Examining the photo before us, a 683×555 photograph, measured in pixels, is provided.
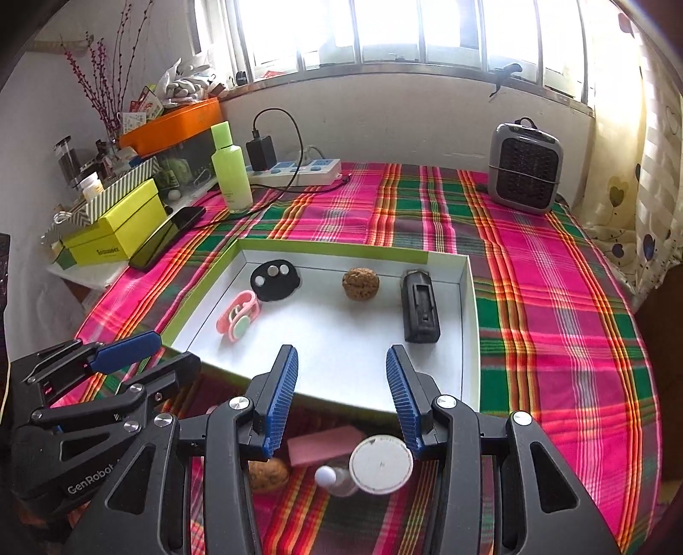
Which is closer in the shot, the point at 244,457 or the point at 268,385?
the point at 244,457

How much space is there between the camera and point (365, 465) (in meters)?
0.12

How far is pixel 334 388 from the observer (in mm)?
181

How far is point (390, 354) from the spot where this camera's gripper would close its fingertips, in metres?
0.03

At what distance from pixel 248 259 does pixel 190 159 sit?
42.9 centimetres

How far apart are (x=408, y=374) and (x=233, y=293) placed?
0.715ft

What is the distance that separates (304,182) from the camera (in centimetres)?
43.6

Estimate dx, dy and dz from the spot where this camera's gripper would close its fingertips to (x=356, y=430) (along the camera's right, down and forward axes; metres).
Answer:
(0.009, 0.047, 0.007)

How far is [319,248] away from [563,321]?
0.26 metres

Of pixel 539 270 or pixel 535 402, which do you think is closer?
pixel 535 402

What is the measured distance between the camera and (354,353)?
19.9 centimetres

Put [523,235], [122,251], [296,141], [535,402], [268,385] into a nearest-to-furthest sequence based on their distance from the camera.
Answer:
[268,385], [535,402], [523,235], [122,251], [296,141]

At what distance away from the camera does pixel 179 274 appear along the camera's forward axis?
30.5cm

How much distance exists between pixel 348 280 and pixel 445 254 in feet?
0.29

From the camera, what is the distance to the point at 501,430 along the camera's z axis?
0.06m

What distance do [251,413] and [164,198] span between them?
0.67 m

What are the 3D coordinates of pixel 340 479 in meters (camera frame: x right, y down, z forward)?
(0.000, 0.108, 0.118)

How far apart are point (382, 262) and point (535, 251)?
208 millimetres

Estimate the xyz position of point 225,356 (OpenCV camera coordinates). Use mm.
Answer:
(-99, 61, 207)

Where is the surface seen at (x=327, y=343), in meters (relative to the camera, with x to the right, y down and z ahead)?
(-0.010, 0.046, 0.209)

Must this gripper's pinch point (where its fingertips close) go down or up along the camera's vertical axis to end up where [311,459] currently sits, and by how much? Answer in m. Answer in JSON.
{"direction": "down", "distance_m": 0.064}

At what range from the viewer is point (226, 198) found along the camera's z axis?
1.263ft

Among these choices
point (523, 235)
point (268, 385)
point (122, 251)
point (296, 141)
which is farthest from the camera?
point (296, 141)

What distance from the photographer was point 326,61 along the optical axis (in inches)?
17.34

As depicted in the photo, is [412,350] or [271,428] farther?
[412,350]

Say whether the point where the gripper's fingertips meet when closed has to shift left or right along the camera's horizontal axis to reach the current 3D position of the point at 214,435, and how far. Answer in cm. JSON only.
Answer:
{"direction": "left", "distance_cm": 3.7}

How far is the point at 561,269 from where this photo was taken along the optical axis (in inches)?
9.17
